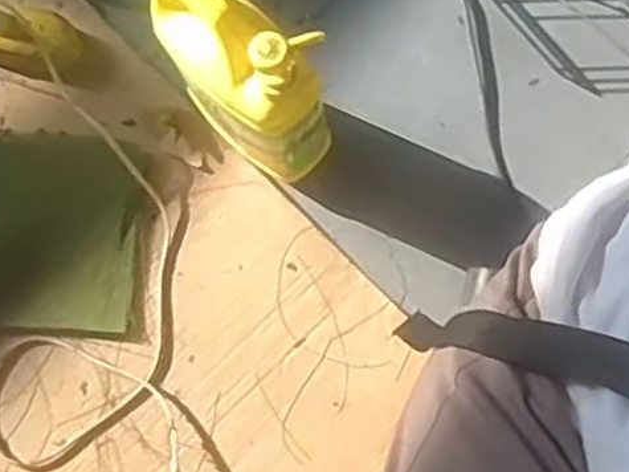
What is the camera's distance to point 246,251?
0.825 m

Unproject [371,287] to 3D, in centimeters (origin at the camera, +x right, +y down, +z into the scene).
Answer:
(5.4, 4.7, 80.8)

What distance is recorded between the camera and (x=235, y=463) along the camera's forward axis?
77.7 cm

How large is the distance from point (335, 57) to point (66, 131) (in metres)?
0.275

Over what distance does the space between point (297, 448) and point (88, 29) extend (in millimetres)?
469

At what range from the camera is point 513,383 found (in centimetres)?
40.5

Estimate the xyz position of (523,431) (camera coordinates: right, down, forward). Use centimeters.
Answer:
(9.5, 8.8, 38.7)

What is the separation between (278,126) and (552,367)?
13.84 inches

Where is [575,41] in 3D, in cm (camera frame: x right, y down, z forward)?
(26.7, -19.9, 86.8)

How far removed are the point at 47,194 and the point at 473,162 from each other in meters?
0.408

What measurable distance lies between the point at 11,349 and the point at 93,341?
0.237ft

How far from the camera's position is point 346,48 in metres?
0.884

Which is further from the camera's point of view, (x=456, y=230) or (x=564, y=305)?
(x=456, y=230)

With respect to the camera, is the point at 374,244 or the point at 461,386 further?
the point at 374,244

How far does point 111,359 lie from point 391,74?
38.6cm

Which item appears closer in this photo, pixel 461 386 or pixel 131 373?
pixel 461 386

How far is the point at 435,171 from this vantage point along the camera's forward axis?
2.727 ft

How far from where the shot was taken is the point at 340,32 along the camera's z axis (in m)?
0.891

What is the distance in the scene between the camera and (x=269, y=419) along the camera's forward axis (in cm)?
78.6

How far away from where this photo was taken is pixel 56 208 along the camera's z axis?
2.738ft

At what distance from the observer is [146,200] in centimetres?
84.4
